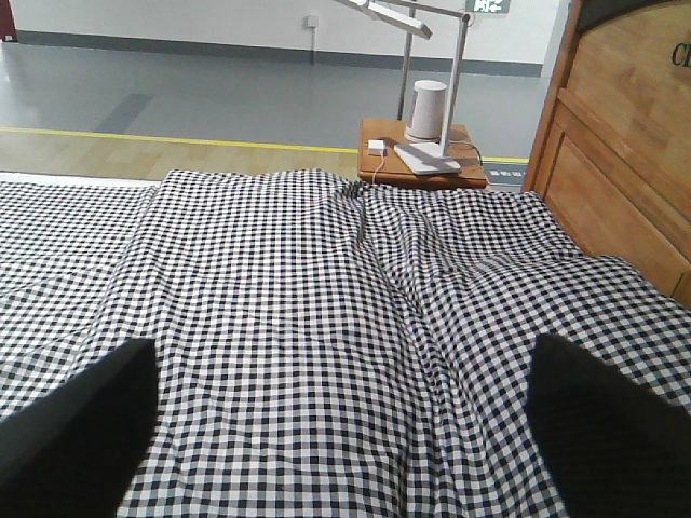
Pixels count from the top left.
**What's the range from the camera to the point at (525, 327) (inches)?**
It's about 32.8 inches away.

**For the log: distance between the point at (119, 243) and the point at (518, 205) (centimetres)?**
Around 99.8 centimetres.

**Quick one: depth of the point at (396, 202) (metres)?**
I'd estimate 1.401 metres.

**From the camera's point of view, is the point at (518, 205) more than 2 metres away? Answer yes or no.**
no

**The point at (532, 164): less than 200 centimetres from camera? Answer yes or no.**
yes

